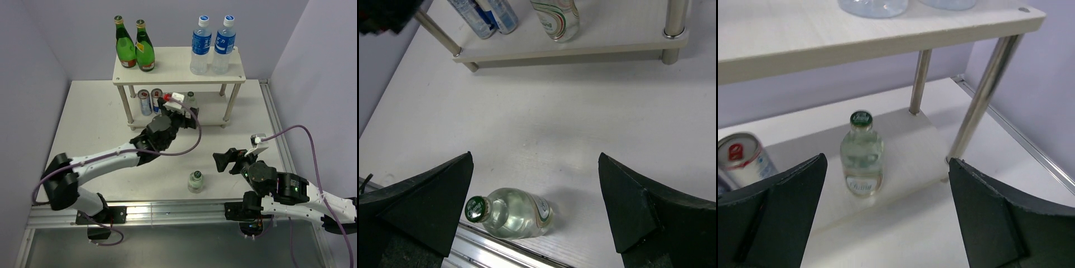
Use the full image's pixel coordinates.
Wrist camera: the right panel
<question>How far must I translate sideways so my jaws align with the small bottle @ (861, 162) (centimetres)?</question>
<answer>left by 4.2</answer>
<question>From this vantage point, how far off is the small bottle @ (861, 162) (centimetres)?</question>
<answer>29.9</answer>
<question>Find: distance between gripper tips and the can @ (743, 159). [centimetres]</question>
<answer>20.3</answer>
